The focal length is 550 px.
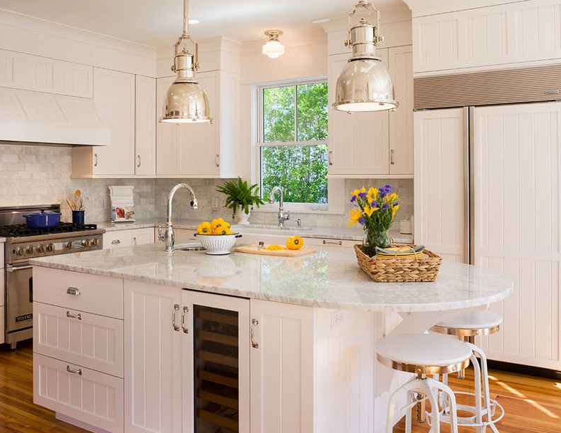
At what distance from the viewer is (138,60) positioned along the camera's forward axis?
584 cm

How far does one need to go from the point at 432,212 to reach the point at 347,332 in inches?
78.1

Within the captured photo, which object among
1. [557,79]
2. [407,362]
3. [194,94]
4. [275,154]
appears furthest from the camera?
[275,154]

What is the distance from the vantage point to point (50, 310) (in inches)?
126

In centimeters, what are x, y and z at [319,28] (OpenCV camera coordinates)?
(37, -179, 518)

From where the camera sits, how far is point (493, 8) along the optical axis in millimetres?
3908

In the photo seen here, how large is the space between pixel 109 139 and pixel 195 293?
3.35 m

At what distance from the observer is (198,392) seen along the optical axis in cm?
256

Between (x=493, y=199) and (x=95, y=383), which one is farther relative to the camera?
(x=493, y=199)

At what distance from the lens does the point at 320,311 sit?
2.24m

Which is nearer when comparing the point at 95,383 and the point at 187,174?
the point at 95,383

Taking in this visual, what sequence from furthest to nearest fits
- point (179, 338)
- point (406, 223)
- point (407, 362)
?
point (406, 223) > point (179, 338) > point (407, 362)

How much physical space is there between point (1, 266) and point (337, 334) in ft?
10.5

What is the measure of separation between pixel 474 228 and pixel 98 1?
11.2 ft

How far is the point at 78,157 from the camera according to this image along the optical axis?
552 cm

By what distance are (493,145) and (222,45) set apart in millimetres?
2953

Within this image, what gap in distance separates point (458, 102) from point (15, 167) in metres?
3.96

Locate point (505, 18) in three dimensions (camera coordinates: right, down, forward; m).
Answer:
(1.60, -1.41, 3.87)

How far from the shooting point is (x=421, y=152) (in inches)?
165

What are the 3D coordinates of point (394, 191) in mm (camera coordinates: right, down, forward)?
(1035, -223, 4954)

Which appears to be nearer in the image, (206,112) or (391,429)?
(391,429)

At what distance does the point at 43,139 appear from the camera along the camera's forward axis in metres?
4.82

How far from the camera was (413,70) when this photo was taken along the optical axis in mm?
4247
